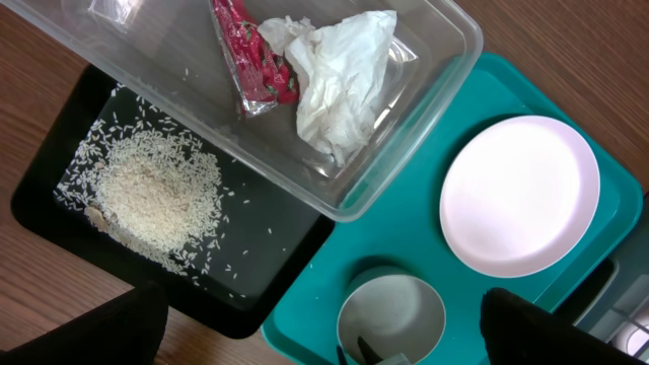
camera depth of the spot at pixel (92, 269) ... 37.4 centimeters
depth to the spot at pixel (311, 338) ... 41.1 centimeters
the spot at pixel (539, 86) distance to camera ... 36.2 centimeters
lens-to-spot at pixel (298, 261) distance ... 38.3 centimeters
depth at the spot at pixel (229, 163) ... 35.4 centimeters
